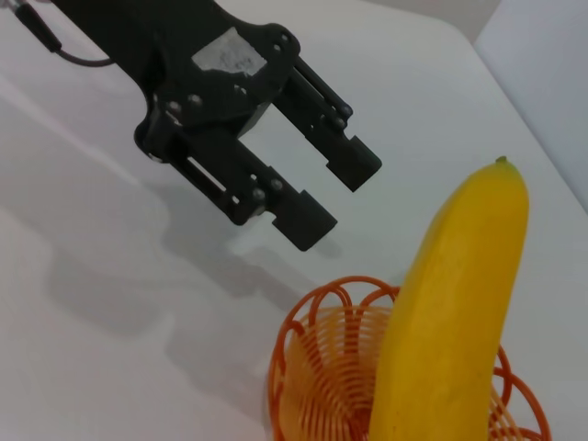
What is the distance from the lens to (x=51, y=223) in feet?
0.905

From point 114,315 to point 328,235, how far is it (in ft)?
0.437

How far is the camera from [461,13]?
25.29 inches

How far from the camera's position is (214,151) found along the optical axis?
18.5 cm

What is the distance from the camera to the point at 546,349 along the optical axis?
1.093ft

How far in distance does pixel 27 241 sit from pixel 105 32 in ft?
0.399

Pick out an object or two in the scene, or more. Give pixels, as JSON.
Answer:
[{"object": "basket", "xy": [331, 368]}]

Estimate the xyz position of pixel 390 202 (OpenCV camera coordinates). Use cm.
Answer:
(6.1, -1.3, 37.5)

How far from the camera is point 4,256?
0.256m

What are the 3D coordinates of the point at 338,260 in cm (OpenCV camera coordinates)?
(2.3, 2.3, 32.4)

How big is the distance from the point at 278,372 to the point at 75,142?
174 mm

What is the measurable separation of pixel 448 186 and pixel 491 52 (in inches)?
10.09

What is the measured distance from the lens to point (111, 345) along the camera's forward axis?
245 millimetres

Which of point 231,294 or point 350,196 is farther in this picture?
point 350,196

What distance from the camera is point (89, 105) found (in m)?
0.340

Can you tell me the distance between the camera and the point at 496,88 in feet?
1.788

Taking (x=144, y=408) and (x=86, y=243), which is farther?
(x=86, y=243)

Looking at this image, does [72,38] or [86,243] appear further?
[72,38]
